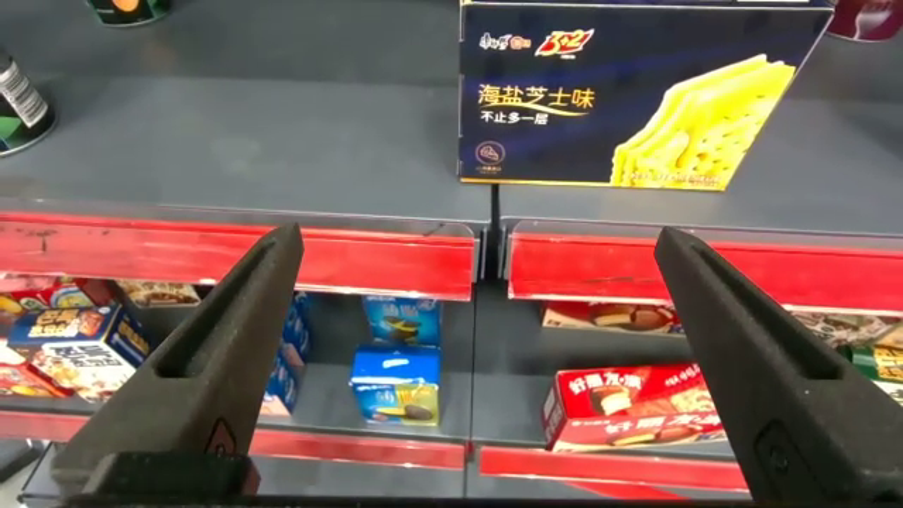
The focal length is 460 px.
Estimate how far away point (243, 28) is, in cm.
39.0
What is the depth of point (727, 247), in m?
0.24
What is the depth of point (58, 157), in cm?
28.5
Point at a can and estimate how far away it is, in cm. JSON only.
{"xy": [26, 112], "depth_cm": 28.3}
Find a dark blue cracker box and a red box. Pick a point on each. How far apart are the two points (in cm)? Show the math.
Dark blue cracker box: pixel (622, 91), depth ~ 21.5 cm
Red box: pixel (618, 407), depth ~ 47.5 cm
Gap in the image plane ~ 25.3 cm
Depth gap = 47.5 - 21.5 = 26.0 cm
Straight-line distance = sqrt(gap in the image plane**2 + depth gap**2) = sqrt(25.3**2 + 26.0**2) = 36.3 cm
